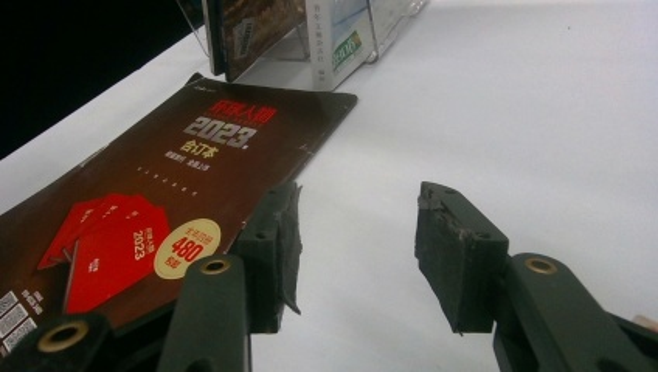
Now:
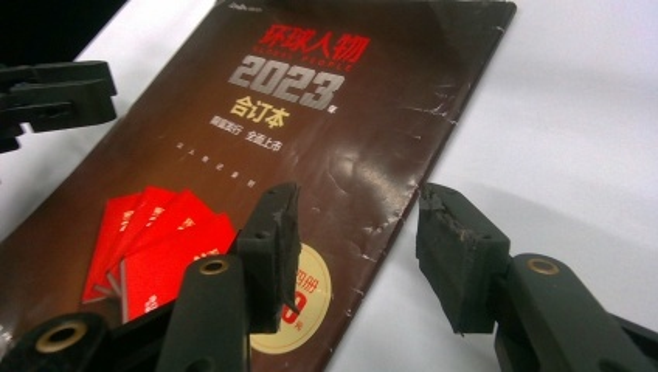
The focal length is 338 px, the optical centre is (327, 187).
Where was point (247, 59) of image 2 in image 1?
[198, 119]
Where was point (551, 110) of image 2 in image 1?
[362, 148]
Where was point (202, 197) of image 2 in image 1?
[148, 198]
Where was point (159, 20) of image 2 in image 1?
[141, 93]
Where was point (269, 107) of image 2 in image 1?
[206, 146]
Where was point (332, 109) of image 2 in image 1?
[245, 147]
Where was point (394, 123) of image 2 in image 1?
[279, 154]
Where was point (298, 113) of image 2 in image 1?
[224, 150]
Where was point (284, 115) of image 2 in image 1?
[215, 150]
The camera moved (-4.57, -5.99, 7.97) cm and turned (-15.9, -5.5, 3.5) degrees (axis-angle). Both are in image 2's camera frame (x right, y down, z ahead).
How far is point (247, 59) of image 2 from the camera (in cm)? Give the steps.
Same point in image 1: (198, 119)
Lens distortion: small
Without the rotation = (198, 119) rotated by (15.9, 5.5, -3.5) degrees = (217, 25)
Shift in y = 25 - 59 = -34 px
Pixels from centre = 25 - 187 = -162 px
Depth = (focal length · move down - pixels from centre · move ahead) / shift = (338 · (-5.99) - (-162) · 7.97) / (-34) = (-2024.62 - (-1291.14)) / (-34) = -733.48 / (-34) = 21.6 cm
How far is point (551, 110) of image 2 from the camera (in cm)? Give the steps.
Same point in image 1: (362, 148)
Lens distortion: small
Without the rotation = (362, 148) rotated by (15.9, 5.5, -3.5) degrees = (394, 42)
Shift in x = 394 - 551 = -157 px
Pixels from centre = 394 - 327 = 67 px
Depth = (focal length · move right - pixels from centre · move ahead) / shift = (338 · (-4.57) - 67 · 7.97) / (-157) = (-1544.66 - 533.99) / (-157) = -2078.65 / (-157) = 13.2 cm
